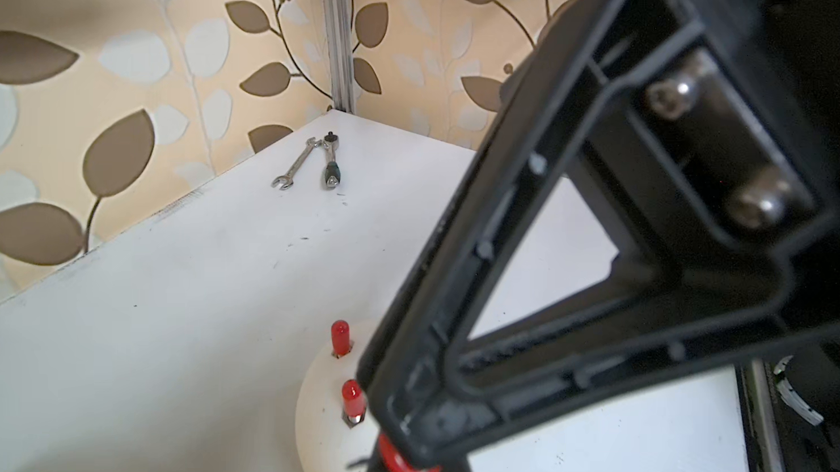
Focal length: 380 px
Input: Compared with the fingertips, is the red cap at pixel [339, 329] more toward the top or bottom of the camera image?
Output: The red cap at pixel [339, 329] is closer to the top edge than the fingertips.
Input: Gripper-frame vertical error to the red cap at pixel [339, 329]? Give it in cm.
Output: The gripper should go 9.6 cm down.
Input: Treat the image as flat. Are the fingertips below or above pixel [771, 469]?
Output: In the image, the fingertips are above pixel [771, 469].
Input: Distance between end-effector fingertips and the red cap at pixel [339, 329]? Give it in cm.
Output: The gap is 16.0 cm.
